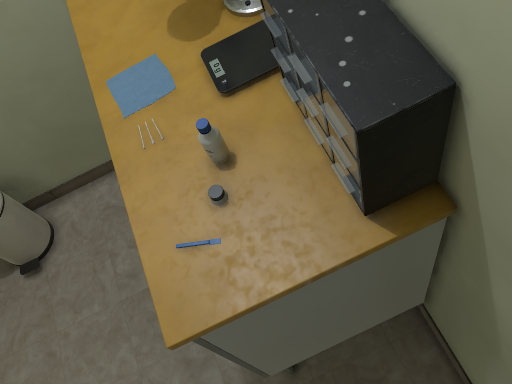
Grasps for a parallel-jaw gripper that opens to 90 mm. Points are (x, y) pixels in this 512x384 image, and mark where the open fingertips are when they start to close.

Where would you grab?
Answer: [[208, 204], [230, 189]]

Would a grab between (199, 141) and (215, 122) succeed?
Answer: Yes

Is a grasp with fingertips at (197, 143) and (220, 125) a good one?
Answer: Yes

